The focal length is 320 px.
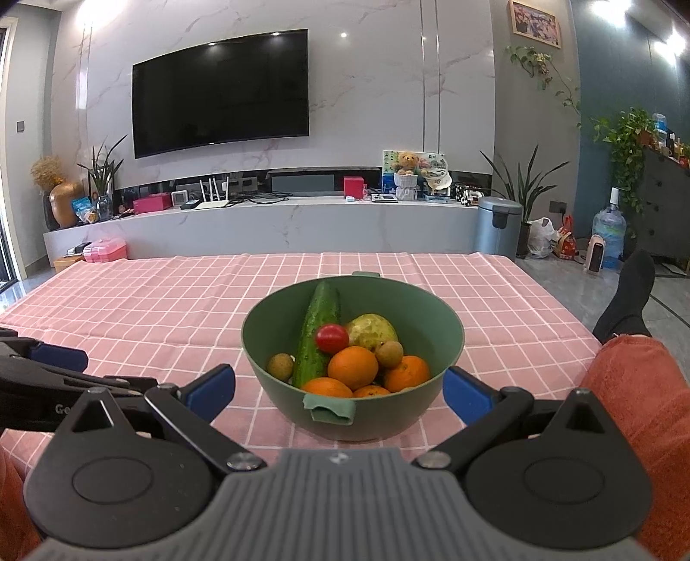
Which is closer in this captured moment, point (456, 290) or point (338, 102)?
point (456, 290)

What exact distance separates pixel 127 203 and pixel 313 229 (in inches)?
57.81

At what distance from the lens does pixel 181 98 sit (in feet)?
5.115

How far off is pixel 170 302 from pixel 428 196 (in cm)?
164.0

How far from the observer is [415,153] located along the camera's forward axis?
180.0 cm

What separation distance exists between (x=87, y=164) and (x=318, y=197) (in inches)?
73.89

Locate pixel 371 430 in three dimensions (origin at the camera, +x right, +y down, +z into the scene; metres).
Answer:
(0.021, 0.100, 0.216)

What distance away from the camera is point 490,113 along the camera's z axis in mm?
1675

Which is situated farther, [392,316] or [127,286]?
[127,286]

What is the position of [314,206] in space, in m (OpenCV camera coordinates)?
(-0.150, -0.462, 1.722)

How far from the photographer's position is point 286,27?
1.445 m

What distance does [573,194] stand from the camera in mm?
1876

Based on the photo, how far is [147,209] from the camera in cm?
186.3

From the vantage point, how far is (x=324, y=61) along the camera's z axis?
1.562 metres

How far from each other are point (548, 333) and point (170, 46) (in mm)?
2425

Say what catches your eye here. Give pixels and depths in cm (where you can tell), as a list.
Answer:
- pink checked tablecloth (173,302): 48.1 cm
- yellow-green fruit (372,330): 30.1 cm
- green bowl (449,341)
- cherry tomato (331,338): 27.8 cm

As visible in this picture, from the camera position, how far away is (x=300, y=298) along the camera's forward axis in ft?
1.138

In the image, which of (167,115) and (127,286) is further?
(167,115)
